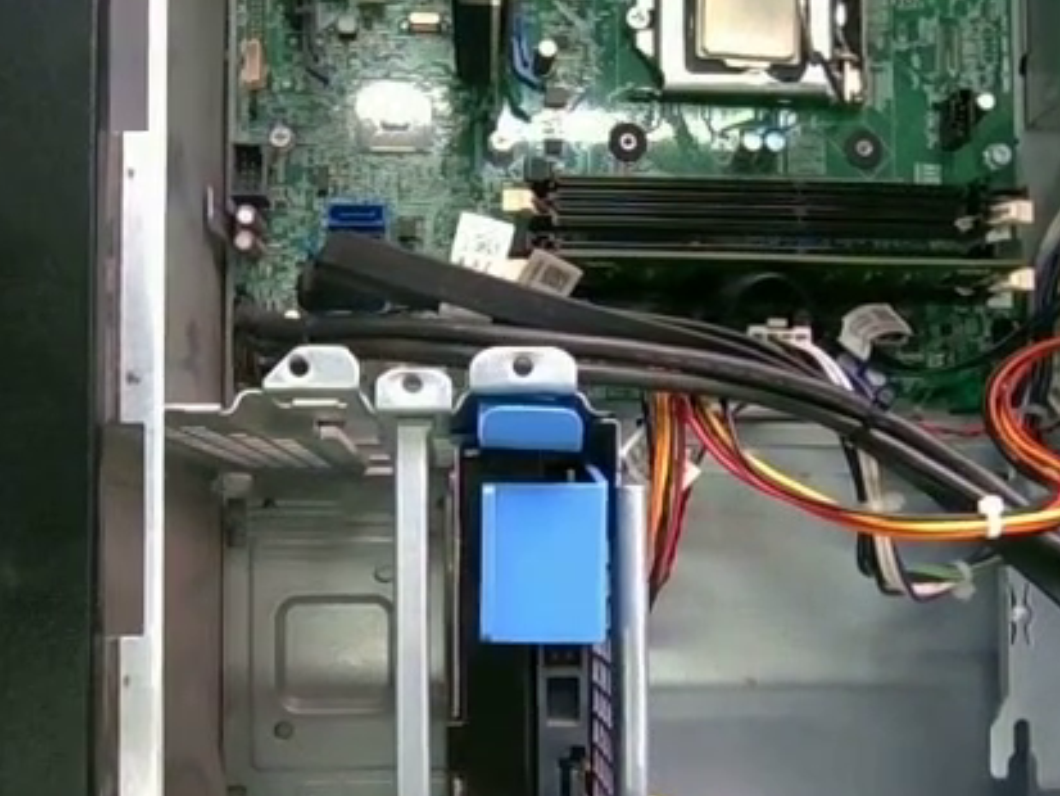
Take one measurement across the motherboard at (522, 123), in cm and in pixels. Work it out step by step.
Physical span: about 24.6 cm
Edges: (232, 123), (1015, 123)
Span in the image = 1015 - 232 = 783 px
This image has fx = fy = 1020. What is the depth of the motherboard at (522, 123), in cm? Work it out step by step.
Distance = focal length * physical span / span in the image = 1020 * 24.6 / 783 = 32.0 cm
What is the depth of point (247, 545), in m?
0.32
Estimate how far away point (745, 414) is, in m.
0.32
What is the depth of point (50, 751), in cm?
14.4
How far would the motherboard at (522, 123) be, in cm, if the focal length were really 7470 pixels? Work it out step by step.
Distance = focal length * physical span / span in the image = 7470 * 24.6 / 783 = 234.7 cm
